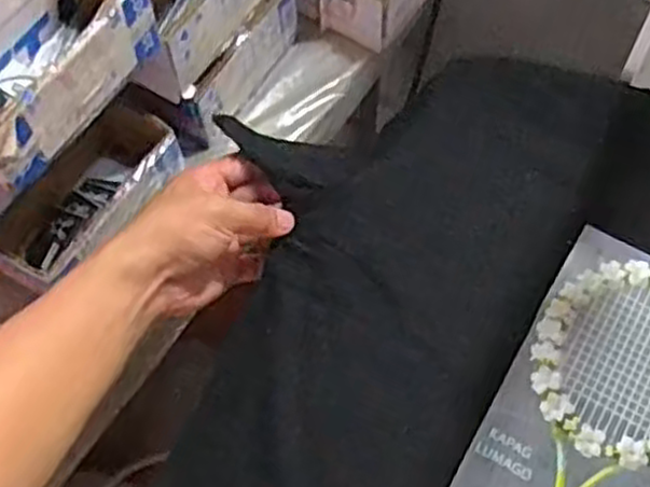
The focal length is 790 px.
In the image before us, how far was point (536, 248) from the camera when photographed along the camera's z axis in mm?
520

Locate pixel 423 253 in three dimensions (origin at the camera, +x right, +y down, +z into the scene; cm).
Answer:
(6.5, 0.7, 52.1)

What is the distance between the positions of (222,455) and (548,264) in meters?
0.239

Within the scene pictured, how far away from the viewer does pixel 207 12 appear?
0.620 m

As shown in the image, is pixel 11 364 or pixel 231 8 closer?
pixel 11 364

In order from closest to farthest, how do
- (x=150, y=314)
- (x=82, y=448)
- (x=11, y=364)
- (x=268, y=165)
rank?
(x=11, y=364) → (x=150, y=314) → (x=268, y=165) → (x=82, y=448)

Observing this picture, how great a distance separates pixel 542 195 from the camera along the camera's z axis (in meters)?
0.536

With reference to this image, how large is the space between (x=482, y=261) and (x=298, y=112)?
0.293 metres

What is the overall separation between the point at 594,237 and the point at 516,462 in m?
0.163

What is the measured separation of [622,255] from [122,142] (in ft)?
1.427

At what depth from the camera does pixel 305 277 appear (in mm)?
519

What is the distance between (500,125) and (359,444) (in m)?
0.240

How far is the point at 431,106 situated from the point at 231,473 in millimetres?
277

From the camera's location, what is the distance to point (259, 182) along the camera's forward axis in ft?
1.795

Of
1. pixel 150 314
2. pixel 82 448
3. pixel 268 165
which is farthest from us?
pixel 82 448

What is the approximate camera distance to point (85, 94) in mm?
524

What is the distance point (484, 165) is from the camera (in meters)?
0.539

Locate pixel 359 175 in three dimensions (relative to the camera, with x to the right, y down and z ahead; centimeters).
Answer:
(2.4, -4.7, 54.2)

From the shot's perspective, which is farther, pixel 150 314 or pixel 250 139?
pixel 250 139

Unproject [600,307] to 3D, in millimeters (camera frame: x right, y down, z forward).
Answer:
(181, 42, 506)

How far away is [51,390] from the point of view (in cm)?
40.8

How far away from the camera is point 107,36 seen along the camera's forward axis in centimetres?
51.3

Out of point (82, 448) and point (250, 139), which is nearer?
point (250, 139)
